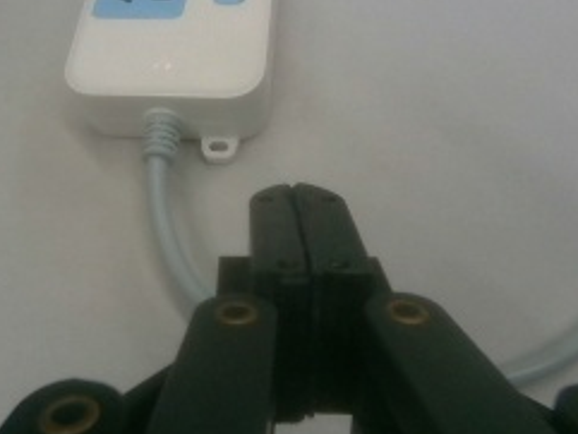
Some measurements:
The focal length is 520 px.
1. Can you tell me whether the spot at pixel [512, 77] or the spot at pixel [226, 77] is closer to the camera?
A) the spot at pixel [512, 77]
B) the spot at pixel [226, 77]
B) the spot at pixel [226, 77]
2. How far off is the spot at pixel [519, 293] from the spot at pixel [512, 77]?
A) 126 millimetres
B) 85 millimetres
B) 85 millimetres
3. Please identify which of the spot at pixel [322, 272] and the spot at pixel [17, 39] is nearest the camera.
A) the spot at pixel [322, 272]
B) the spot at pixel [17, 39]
A) the spot at pixel [322, 272]
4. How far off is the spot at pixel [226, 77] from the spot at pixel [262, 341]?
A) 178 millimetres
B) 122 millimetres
B) 122 millimetres
